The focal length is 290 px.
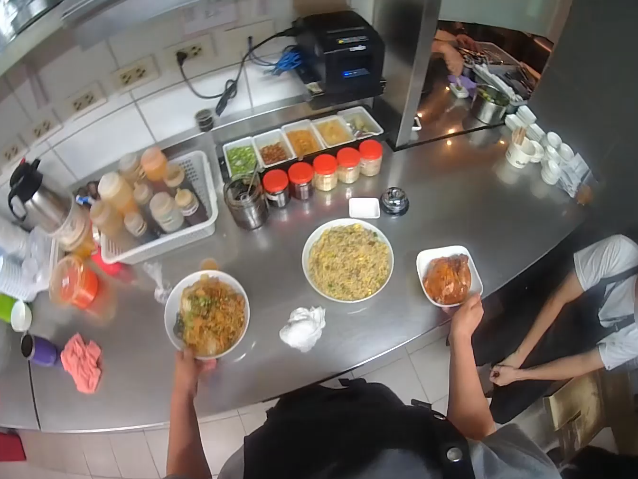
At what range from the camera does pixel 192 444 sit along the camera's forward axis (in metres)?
0.379

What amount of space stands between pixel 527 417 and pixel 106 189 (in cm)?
242.5

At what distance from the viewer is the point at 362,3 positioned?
593 mm

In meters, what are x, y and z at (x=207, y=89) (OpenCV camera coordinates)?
(-0.285, -0.379, 0.633)

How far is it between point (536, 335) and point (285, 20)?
130.7 centimetres

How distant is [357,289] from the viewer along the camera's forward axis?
2.011 ft

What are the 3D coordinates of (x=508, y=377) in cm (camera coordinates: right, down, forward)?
(72.6, 53.7, 85.3)

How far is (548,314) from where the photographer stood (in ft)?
2.615

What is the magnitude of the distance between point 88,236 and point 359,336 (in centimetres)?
81.4

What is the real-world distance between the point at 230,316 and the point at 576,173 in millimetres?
1283

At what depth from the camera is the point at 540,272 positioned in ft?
3.332

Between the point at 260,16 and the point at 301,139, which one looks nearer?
the point at 260,16

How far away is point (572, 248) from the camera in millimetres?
968

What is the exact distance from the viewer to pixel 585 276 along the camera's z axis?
0.662 m

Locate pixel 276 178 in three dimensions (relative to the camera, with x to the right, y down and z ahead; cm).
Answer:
(-10.8, -15.7, 73.2)

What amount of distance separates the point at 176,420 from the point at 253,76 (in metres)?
0.825

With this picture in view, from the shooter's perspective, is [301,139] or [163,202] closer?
[163,202]

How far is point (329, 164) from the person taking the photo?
75.4cm

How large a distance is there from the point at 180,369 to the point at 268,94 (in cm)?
73.7

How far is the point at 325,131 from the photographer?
2.751ft
